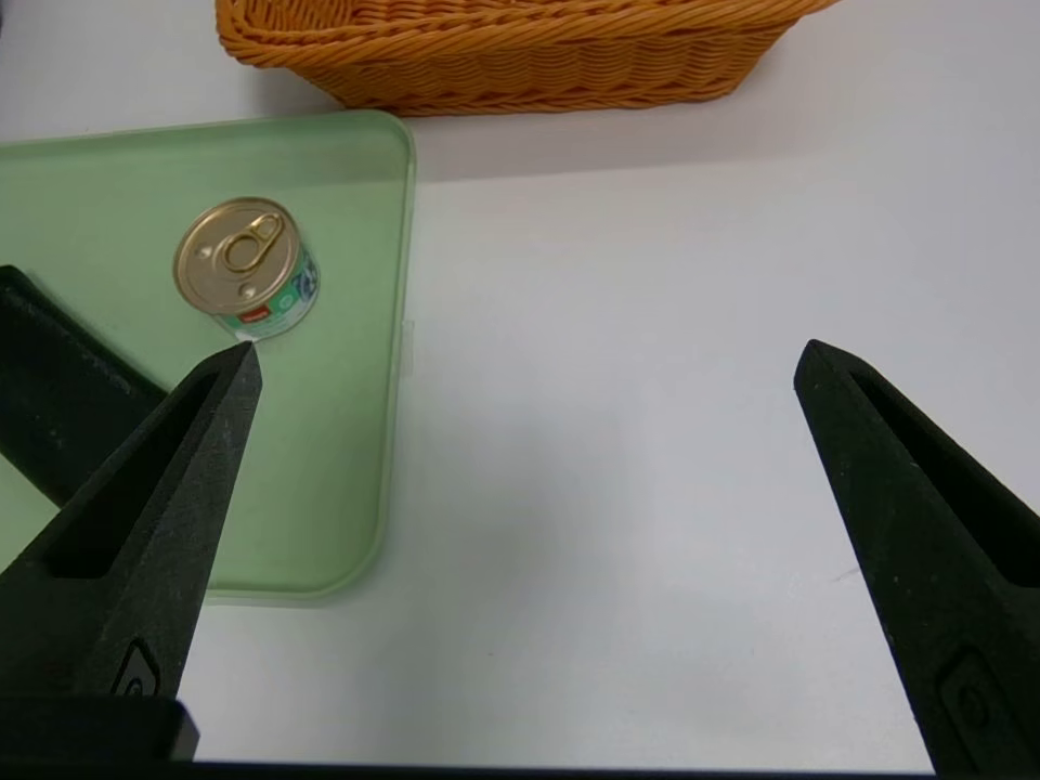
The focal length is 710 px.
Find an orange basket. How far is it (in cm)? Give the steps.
Pixel: (418, 57)
Edges: (236, 57), (758, 57)
Size in pixels = 758 - 236 = 522 px
Real size: about 24.9 cm
Distance from the camera = focal length * real size / size in pixels = 710 * 24.9 / 522 = 33.9 cm
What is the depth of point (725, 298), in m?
0.334
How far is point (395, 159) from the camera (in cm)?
39.4
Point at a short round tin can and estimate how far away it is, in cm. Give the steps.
Pixel: (245, 263)
Edges: (212, 208), (275, 334)
Size in pixels = sqrt((275 - 212)^2 + (334 - 208)^2) = 141 px
Real size: about 7.3 cm
Distance from the camera = focal length * real size / size in pixels = 710 * 7.3 / 141 = 36.8 cm
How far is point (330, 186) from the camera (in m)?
0.395
